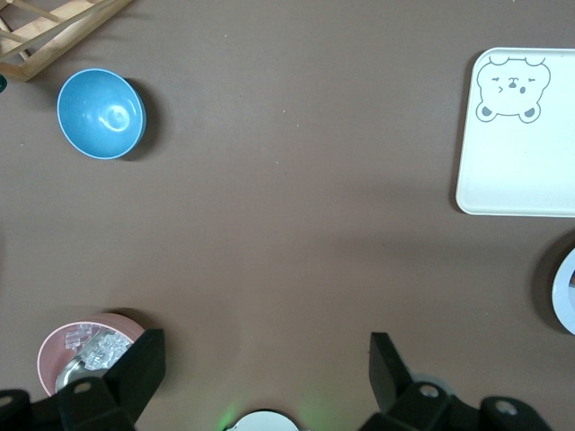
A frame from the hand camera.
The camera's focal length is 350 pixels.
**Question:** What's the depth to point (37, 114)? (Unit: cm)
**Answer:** Estimated at 58.7 cm.

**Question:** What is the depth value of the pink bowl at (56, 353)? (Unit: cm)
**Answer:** Depth: 62.2 cm.

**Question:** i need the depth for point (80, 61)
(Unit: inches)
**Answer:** Roughly 22.3 in from the viewpoint.

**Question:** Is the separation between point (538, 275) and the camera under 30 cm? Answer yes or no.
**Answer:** no

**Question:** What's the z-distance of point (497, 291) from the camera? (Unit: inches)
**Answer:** I'd estimate 25.1 in.

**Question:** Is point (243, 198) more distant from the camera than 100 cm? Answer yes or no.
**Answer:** no

